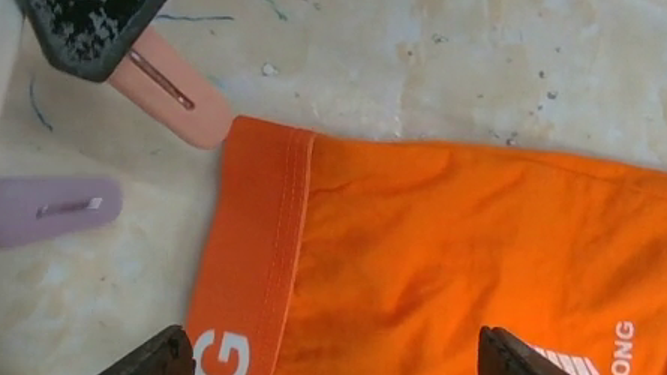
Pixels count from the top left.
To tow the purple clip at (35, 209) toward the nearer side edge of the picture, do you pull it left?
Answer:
yes
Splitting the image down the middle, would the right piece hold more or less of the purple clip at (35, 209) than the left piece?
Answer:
less
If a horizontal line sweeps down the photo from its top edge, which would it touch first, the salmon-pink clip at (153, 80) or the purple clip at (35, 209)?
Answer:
the salmon-pink clip
